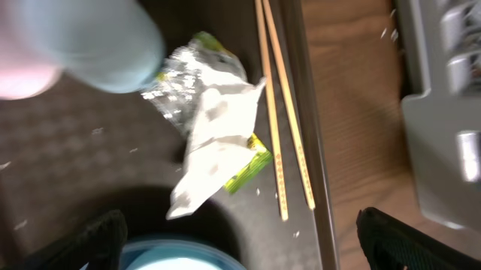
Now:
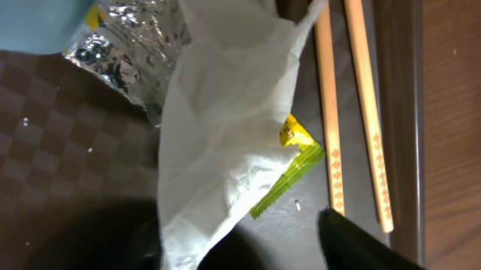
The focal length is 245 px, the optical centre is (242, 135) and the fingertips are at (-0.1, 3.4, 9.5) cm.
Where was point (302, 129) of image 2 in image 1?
[260, 142]
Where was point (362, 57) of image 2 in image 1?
[289, 103]
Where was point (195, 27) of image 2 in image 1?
[207, 83]
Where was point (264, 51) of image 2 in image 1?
[241, 99]
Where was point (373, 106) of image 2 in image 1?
[296, 130]
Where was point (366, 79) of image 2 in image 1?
[292, 115]
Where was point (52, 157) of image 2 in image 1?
[108, 154]
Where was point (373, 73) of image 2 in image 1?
[295, 112]
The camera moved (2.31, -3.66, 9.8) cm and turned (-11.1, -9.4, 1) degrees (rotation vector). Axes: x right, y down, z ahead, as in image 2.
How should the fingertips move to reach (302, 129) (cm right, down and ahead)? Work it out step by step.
Same point in image 1: (260, 142)
Lens distortion: small
Without the rotation = (260, 142) rotated by (11.1, 9.4, -1) degrees = (302, 93)
Disparity in y = 93 - 129 = -36 px
Pixels from centre = 93 - 135 = -42 px
Depth = (focal length * move down - pixels from centre * move ahead) / disparity = (245 * (-3.66) - (-42) * 9.8) / (-36) = (-896.7 - (-411.6)) / (-36) = -485.1 / (-36) = 13.5 cm
Right of the camera = (x - centre x) * depth / focal length = (302 - 242) * 13.5 / 245 = 3.3 cm
Down from the camera = (y - centre y) * depth / focal length = (129 - 135) * 13.5 / 245 = -0.3 cm
From the fingertips = (right, down, depth) - fingertips = (3.3, -0.3, 13.5) - (-0.1, 3.4, 9.5) = (3.4, -3.7, 4.0) cm
Would the fingertips close on that exact spot? no
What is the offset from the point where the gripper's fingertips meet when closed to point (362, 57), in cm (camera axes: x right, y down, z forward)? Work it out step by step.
Same point in image 1: (289, 103)
Lens distortion: small, but the parallax is too slight for a reliable depth
Depth ≈ 11.8 cm
Right of the camera = (x - centre x) * depth / focal length = (362 - 242) * 11.8 / 245 = 5.8 cm
Down from the camera = (y - centre y) * depth / focal length = (57 - 135) * 11.8 / 245 = -3.8 cm
From the fingertips = (right, down, depth) - fingertips = (5.8, -3.8, 11.8) - (-0.1, 3.4, 9.5) = (5.9, -7.2, 2.3) cm
Would the fingertips close on that exact spot? no
